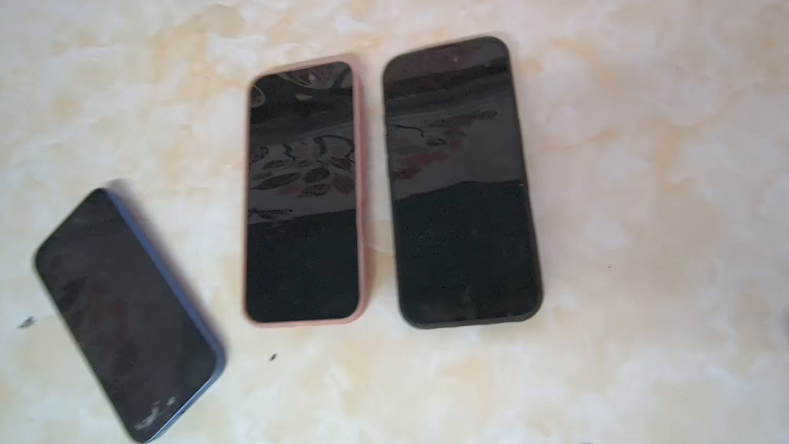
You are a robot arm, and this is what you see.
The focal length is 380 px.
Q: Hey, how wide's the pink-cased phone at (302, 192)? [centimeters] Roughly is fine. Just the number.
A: 7
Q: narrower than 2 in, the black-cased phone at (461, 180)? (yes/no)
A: no
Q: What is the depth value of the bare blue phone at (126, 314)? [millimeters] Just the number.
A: 231
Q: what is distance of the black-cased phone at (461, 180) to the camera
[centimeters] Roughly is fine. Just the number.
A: 20
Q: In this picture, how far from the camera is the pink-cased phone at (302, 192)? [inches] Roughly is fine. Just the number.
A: 9
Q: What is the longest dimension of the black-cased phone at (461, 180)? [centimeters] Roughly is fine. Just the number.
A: 15
